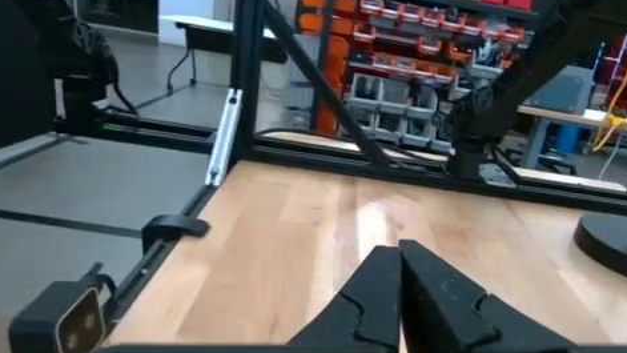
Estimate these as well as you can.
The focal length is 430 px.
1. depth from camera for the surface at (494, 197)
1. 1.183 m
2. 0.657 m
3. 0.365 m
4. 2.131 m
2
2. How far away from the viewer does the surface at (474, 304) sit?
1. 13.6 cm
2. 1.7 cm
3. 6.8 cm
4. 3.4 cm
3
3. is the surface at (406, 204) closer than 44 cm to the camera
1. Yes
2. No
2
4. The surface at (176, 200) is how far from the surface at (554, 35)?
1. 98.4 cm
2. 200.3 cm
2
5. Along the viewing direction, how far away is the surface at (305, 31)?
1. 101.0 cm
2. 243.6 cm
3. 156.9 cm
2
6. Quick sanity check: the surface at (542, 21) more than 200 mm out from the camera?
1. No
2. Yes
2
